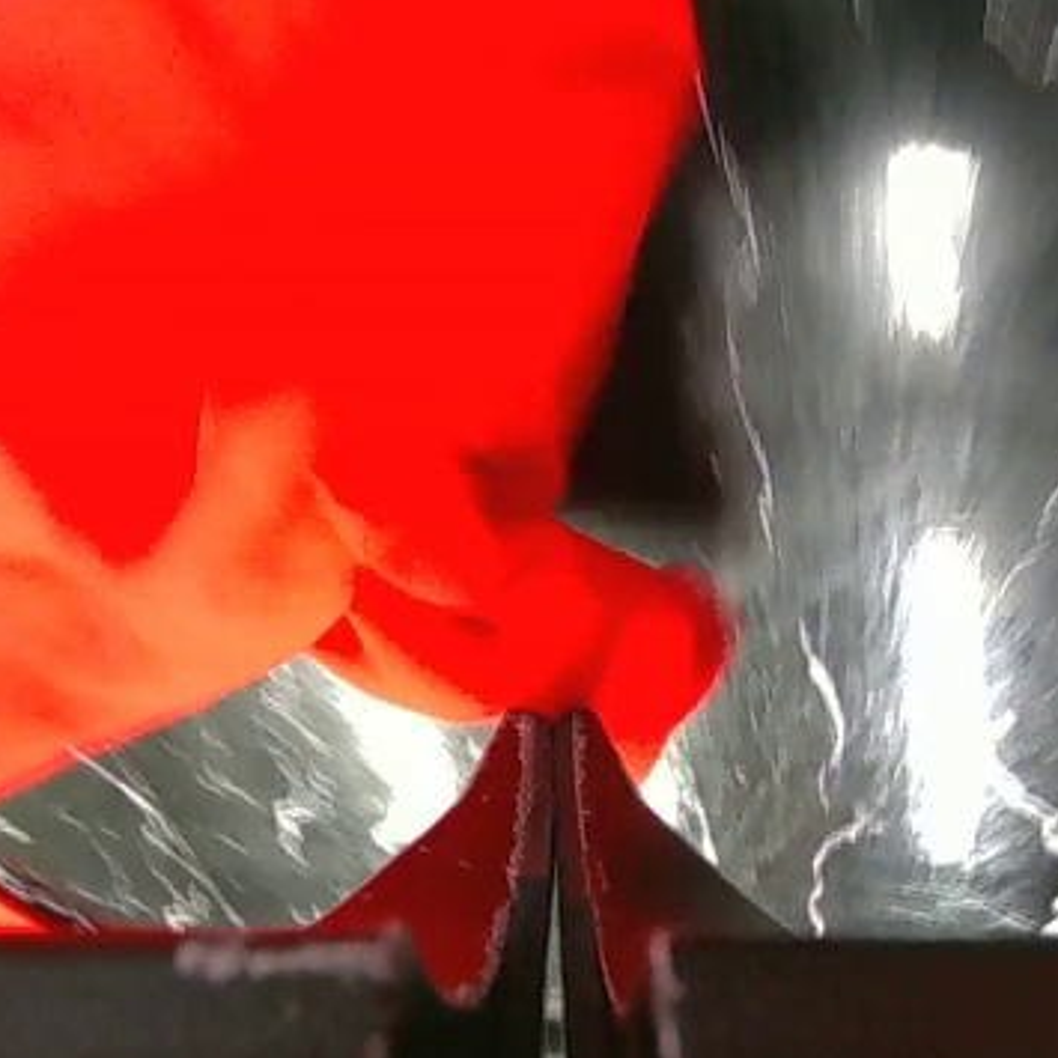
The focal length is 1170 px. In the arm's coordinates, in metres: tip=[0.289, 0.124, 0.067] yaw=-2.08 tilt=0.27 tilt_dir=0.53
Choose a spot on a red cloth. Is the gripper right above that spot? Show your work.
Red cloth: at (120, 242)
Where the gripper would land: (645, 438)
Gap right in the image: about -0.087 m
Gap up in the image: about 0.029 m
Image right, in the arm's axes = (cos(yaw), sin(yaw)) = (cos(-2.08), sin(-2.08)) = (-0.487, -0.873)
Image up, in the arm's axes = (-sin(yaw), cos(yaw)) = (0.873, -0.487)
Move = gap right * image right + gap up * image up = -0.087 * (-0.487, -0.873) + 0.029 * (0.873, -0.487) = (0.068, 0.062) m
New position = tip + move = (0.289, 0.124) + (0.068, 0.062) = (0.357, 0.186) m
Length of the move = sqrt(0.068^2 + 0.062^2) = 0.092 m
Lined up (within 0.02 m)? 0.092 >= 0.02, so no
